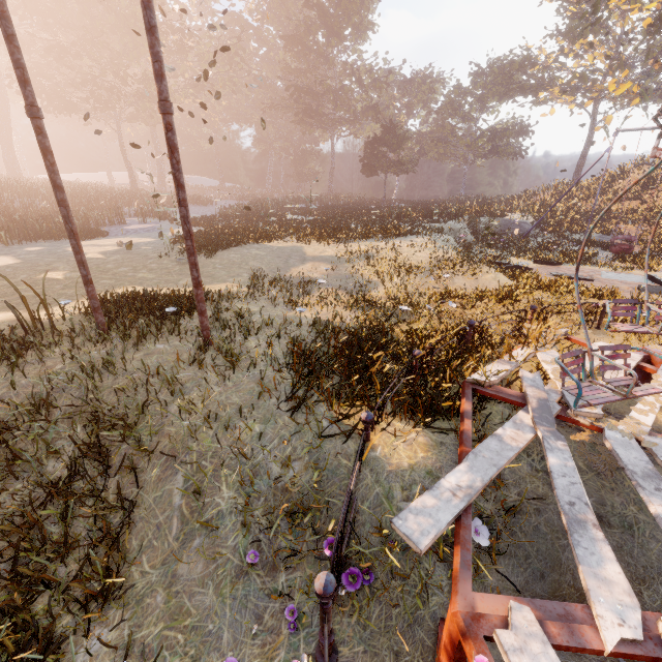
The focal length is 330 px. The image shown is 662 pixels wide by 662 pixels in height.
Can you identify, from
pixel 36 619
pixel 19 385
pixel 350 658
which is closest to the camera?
pixel 350 658

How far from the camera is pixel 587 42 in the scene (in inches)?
1462

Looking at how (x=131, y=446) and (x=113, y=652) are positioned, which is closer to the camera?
(x=113, y=652)

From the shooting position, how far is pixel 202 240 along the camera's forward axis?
51.0 feet

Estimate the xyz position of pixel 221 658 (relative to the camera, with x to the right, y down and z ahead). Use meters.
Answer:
(-1.00, 2.99, 3.02)

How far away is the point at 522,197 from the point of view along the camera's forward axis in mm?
33875

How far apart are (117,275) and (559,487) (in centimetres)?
1259

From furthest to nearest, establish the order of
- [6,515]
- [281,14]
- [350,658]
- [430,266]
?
[281,14] > [430,266] > [6,515] > [350,658]

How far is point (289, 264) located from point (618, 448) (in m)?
11.8

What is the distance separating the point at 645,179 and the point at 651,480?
117ft

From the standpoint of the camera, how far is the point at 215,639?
10.2 ft

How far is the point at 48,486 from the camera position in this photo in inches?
150

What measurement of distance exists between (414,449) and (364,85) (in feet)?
167

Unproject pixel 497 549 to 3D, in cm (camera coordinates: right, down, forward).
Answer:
(184, 243, 367)

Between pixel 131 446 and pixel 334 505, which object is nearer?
pixel 334 505

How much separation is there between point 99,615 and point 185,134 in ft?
279

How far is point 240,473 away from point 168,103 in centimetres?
511

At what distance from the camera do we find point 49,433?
4578mm

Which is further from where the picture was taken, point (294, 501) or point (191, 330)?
point (191, 330)

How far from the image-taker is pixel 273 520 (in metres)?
3.71

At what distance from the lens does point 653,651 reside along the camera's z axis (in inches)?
83.6

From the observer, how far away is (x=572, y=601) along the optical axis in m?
3.27

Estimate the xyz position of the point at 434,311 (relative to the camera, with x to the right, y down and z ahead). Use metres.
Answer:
(2.96, -0.54, 9.41)
